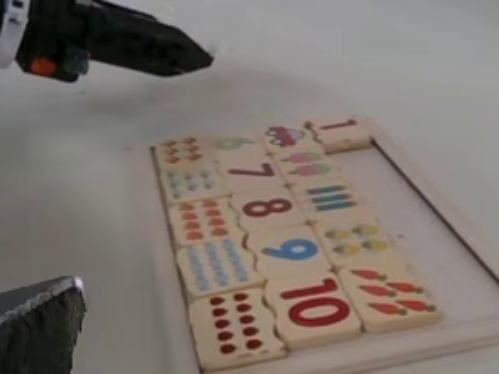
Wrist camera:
> Which way should the board at (x=380, y=276) slide to reach the farther side edge of the photo, left or right?
Options: right | left
left
> With the least rotation, the arm should get the board at (x=380, y=276) off the edge of the image. Should the camera yaw right or left?
Options: left | right
left
